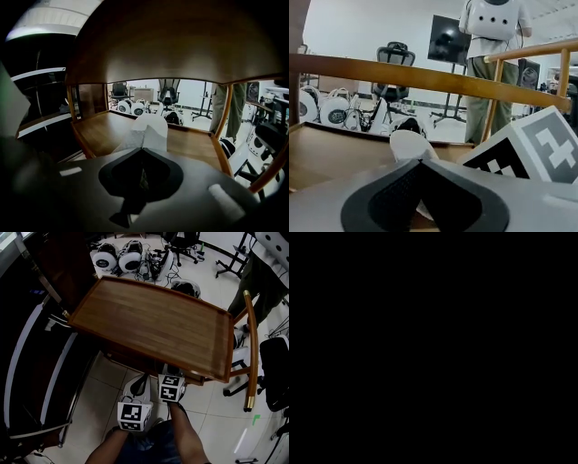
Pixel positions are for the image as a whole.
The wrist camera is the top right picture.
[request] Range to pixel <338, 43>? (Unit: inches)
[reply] Pixel <338, 43> sits about 95.1 inches away.
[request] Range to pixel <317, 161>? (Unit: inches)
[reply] Pixel <317, 161> sits about 10.3 inches away.
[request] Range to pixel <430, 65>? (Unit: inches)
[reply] Pixel <430, 65> sits about 123.2 inches away.
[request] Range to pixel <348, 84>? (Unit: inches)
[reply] Pixel <348, 84> sits about 98.7 inches away.
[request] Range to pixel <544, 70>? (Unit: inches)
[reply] Pixel <544, 70> sits about 138.9 inches away.
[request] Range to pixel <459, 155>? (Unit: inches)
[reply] Pixel <459, 155> sits about 18.1 inches away.
